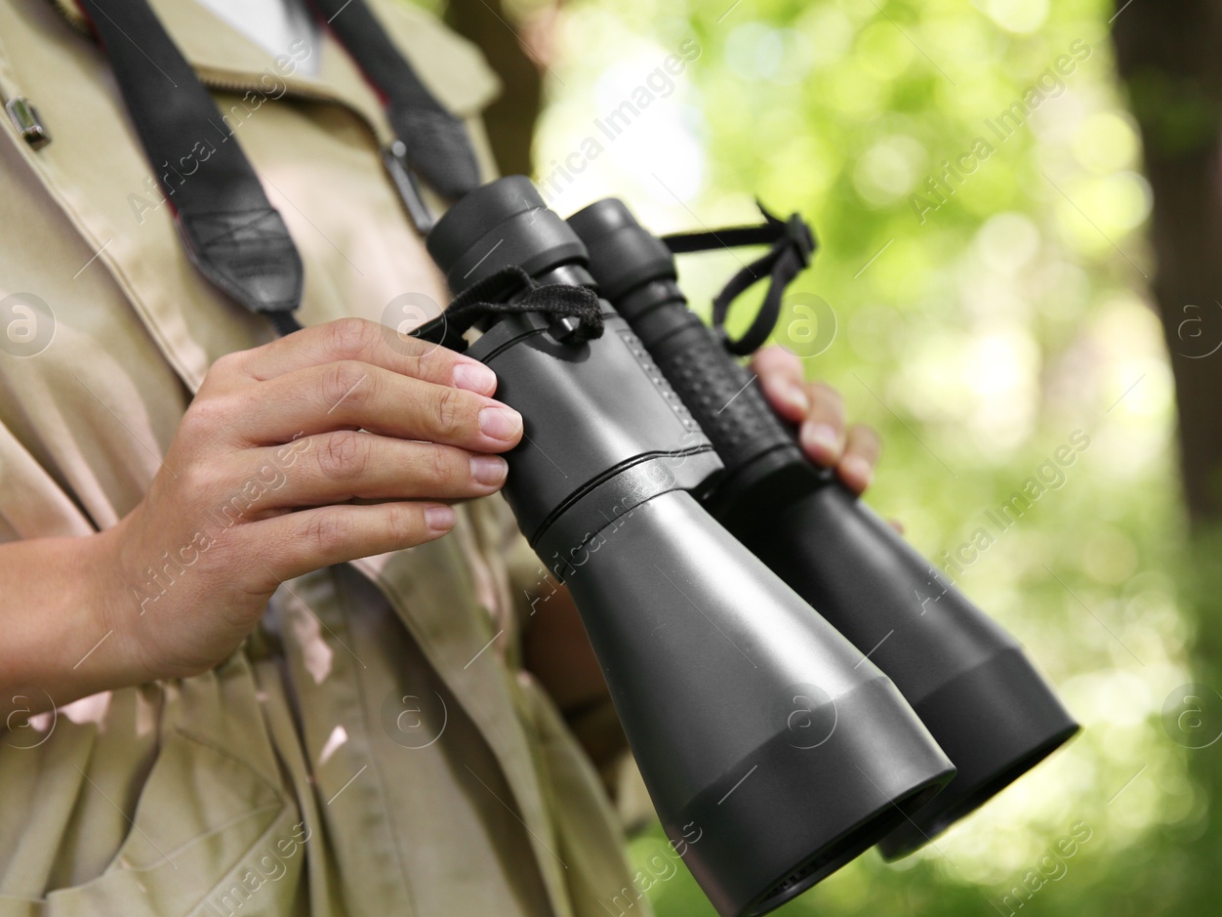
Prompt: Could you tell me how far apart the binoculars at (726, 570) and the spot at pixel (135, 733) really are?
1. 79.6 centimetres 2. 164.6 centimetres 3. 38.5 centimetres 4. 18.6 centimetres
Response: 4. 18.6 centimetres

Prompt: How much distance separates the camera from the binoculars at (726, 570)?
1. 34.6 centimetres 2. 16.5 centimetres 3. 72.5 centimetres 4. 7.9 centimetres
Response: 1. 34.6 centimetres

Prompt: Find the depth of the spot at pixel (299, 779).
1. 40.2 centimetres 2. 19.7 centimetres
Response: 1. 40.2 centimetres

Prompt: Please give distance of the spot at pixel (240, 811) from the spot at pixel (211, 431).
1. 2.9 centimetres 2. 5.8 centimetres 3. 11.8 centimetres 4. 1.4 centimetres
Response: 3. 11.8 centimetres

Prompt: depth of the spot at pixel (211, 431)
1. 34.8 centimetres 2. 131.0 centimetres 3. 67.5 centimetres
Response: 1. 34.8 centimetres

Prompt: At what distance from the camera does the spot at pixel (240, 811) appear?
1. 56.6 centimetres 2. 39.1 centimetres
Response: 2. 39.1 centimetres

